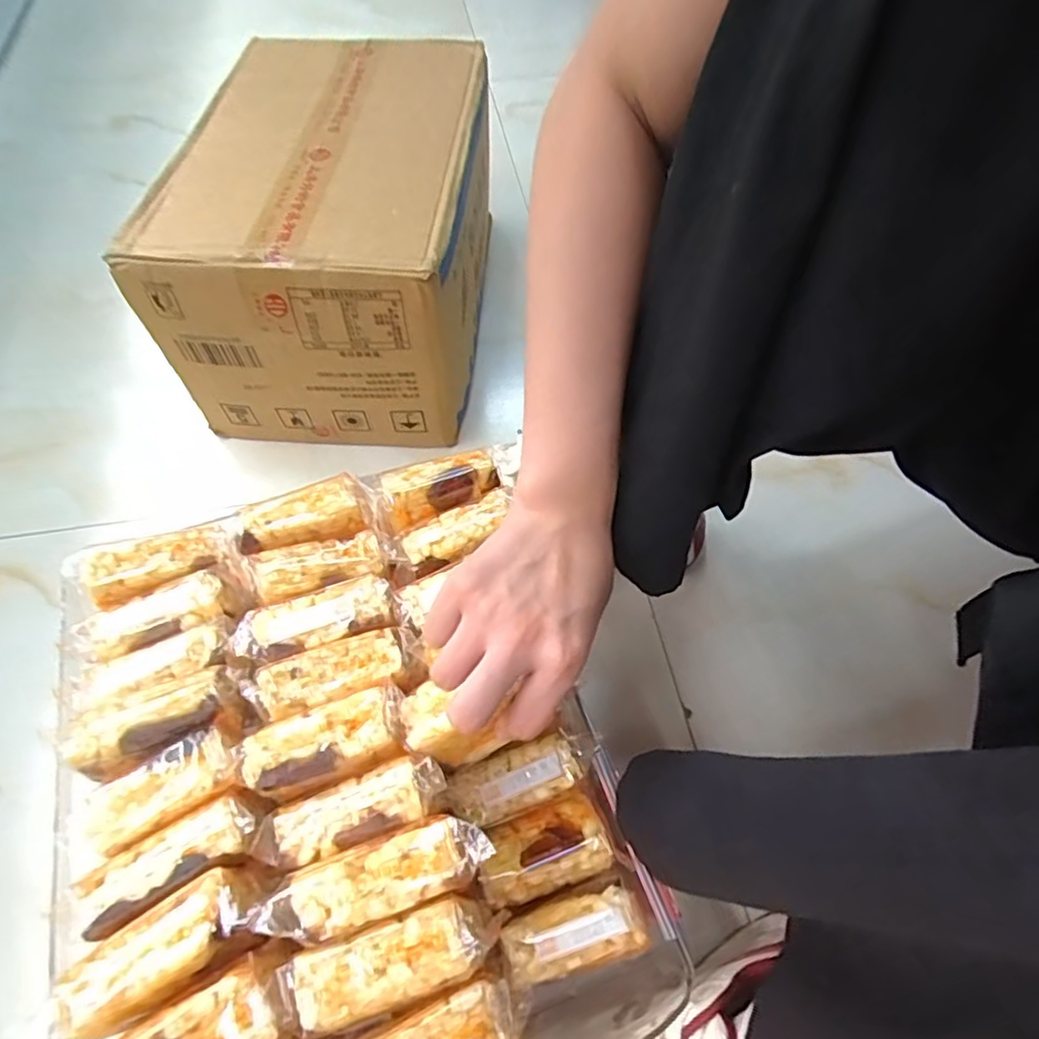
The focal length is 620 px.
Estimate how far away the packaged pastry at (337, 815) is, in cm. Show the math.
Edges: (252, 854), (445, 777)
Physical size ≈ 10.3 cm
Size in pixels = sqrt((445 - 252)^2 + (854 - 777)^2) = 208 px
Distance from the camera = focal length * physical size / size in pixels = 620 * 10.3 / 208 = 30.7 cm
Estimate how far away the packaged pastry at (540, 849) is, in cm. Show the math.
Edges: (478, 879), (611, 826)
Physical size ≈ 8.1 cm
Size in pixels = sqrt((611 - 478)^2 + (879 - 826)^2) = 143 px
Distance from the camera = focal length * physical size / size in pixels = 620 * 8.1 / 143 = 35.1 cm
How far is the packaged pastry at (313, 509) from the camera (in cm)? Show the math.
Edges: (240, 545), (367, 502)
Physical size ≈ 8.5 cm
Size in pixels = sqrt((367 - 240)^2 + (545 - 502)^2) = 134 px
Distance from the camera = focal length * physical size / size in pixels = 620 * 8.5 / 134 = 39.3 cm
